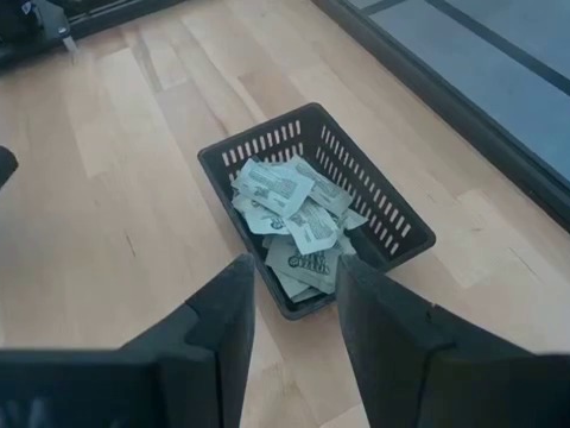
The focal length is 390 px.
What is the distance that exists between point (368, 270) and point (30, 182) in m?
0.393

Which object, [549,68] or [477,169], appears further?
[549,68]

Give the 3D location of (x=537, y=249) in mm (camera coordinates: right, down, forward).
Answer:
(193, 27, 307)

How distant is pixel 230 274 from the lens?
8.7 cm

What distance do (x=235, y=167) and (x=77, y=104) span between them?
23.6cm

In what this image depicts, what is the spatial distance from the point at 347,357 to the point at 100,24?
51.1 cm

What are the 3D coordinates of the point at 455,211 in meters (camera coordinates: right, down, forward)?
(0.140, -0.002, 0.329)

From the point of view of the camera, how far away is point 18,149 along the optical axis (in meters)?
0.396

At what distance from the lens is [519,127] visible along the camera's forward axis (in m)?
1.454

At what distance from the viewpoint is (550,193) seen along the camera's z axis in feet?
1.031

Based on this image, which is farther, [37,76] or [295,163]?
[37,76]

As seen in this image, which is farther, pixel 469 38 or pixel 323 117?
pixel 469 38

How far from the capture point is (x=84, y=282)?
30.9cm

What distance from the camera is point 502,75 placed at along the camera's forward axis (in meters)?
1.603

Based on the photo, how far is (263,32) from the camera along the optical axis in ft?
1.564

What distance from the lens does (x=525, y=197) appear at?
332 millimetres

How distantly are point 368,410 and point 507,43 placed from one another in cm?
201.5

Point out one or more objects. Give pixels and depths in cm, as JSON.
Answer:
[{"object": "bin", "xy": [312, 205], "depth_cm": 29.6}]
